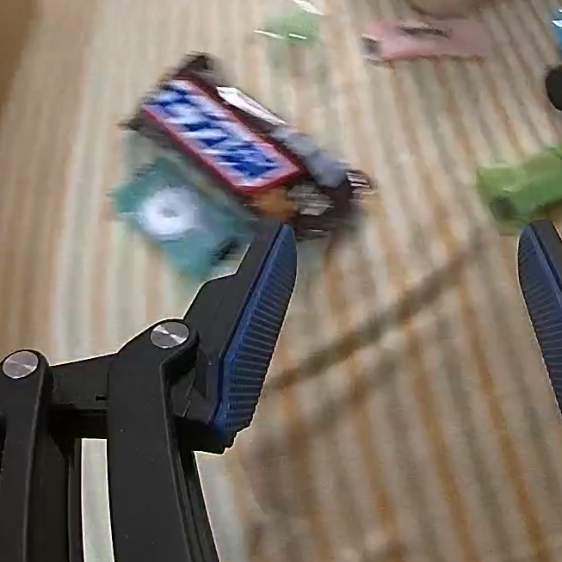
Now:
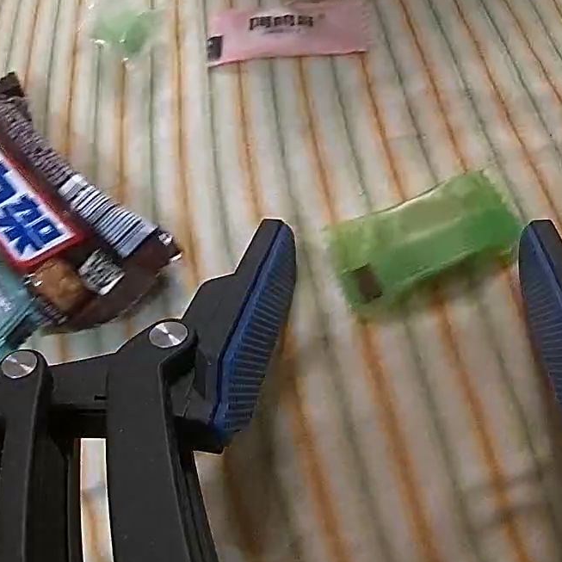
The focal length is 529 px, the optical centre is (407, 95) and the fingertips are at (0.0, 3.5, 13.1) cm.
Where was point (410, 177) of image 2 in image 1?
[525, 142]
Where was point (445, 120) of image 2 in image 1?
[543, 106]
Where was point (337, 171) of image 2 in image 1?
[474, 135]
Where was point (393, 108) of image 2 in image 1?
[508, 95]
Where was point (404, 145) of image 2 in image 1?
[519, 120]
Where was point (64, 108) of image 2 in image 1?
[247, 84]
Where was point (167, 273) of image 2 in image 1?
[356, 203]
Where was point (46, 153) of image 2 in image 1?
[258, 109]
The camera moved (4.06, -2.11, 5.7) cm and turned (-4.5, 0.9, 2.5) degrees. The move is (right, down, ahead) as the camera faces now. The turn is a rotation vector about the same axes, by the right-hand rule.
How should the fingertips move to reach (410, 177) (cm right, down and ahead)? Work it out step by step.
In image 1: (525, 142)
Lens distortion: small
Without the rotation = (525, 142) rotated by (4.5, -0.9, -2.5) degrees = (517, 95)
Shift in x = 517 - 410 = 107 px
Pixels from centre = 517 - 407 = 110 px
Depth = (focal length × move right - pixels from centre × move ahead) / shift = (529 × 4.06 - 110 × 5.7) / 107 = (2147.74 - 627) / 107 = 1520.74 / 107 = 14.2 cm
Right of the camera = (x - centre x) × depth / focal length = (410 - 407) × 14.2 / 529 = 0.1 cm
Down from the camera = (y - centre y) × depth / focal length = (177 - 95) × 14.2 / 529 = 2.2 cm
Offset = (right, down, depth) - fingertips = (0.1, 2.2, 14.2) - (0.0, 3.5, 13.1) = (0.1, -1.3, 1.1) cm
Is that point where the fingertips would close? maybe
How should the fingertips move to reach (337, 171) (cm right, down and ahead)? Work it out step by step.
In image 1: (474, 135)
Lens distortion: small
Without the rotation = (474, 135) rotated by (4.5, -0.9, -2.5) degrees = (466, 91)
Shift in x = 466 - 337 = 129 px
Pixels from centre = 466 - 407 = 59 px
Depth = (focal length × move right - pixels from centre × move ahead) / shift = (529 × 4.06 - 59 × 5.7) / 129 = (2147.74 - 336.3) / 129 = 1811.44 / 129 = 14.0 cm
Right of the camera = (x - centre x) × depth / focal length = (337 - 407) × 14.0 / 529 = -1.9 cm
Down from the camera = (y - centre y) × depth / focal length = (171 - 95) × 14.0 / 529 = 2.0 cm
Offset = (right, down, depth) - fingertips = (-1.9, 2.0, 14.0) - (0.0, 3.5, 13.1) = (-1.9, -1.5, 0.9) cm
Is that point where the fingertips would close? maybe
